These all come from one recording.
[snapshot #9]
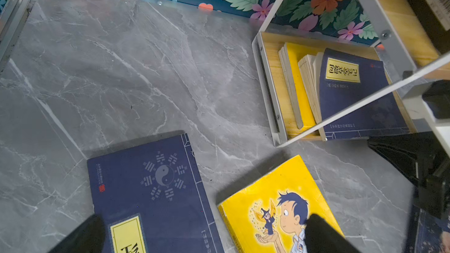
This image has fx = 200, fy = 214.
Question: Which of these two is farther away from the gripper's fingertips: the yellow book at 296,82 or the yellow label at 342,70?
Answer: yellow label

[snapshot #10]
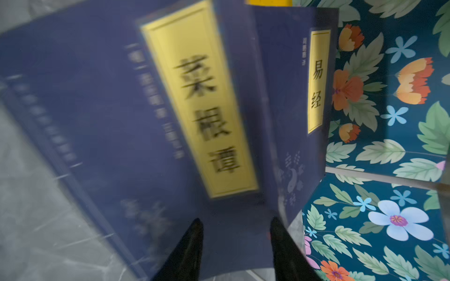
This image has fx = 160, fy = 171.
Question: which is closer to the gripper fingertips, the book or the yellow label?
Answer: book

